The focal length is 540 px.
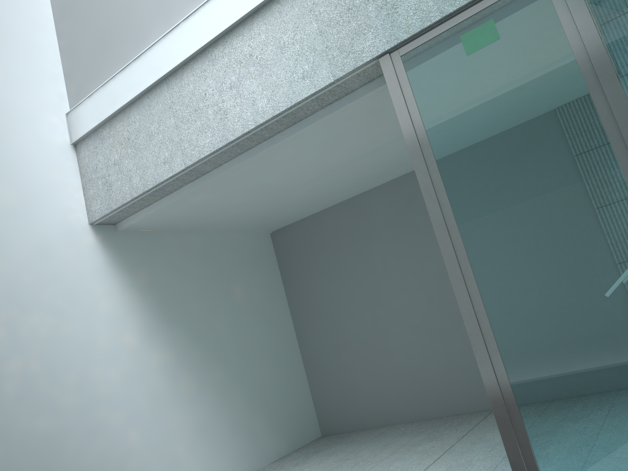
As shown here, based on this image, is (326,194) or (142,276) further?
(326,194)

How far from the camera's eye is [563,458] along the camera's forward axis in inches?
82.3

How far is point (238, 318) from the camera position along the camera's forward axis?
473cm

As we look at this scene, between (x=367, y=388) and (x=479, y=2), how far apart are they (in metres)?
3.49

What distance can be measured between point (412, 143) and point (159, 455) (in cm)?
274

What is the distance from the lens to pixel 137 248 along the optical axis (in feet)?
13.5

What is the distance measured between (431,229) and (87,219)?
2.67 meters

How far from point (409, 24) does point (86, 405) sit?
2.93m

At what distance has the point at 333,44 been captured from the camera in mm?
2724

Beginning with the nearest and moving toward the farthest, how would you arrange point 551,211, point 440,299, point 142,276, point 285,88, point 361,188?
point 551,211
point 285,88
point 142,276
point 440,299
point 361,188

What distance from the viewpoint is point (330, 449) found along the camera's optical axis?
14.3 ft

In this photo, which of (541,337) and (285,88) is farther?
(285,88)

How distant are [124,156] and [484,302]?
8.32 feet

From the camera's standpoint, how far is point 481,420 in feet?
12.9

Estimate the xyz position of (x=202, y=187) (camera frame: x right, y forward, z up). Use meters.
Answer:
(-0.74, 3.61, 0.19)

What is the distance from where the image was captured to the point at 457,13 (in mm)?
2389

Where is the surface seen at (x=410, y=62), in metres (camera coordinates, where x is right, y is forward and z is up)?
(0.45, 2.51, 0.71)

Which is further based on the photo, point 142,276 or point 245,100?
point 142,276

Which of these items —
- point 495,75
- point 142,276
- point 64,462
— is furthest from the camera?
point 142,276

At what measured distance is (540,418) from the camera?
7.03ft

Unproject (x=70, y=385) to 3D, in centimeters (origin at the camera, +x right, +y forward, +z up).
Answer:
(-151, 337, -105)

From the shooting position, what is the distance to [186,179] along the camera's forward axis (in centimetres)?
351

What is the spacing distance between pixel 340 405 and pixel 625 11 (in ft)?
13.0
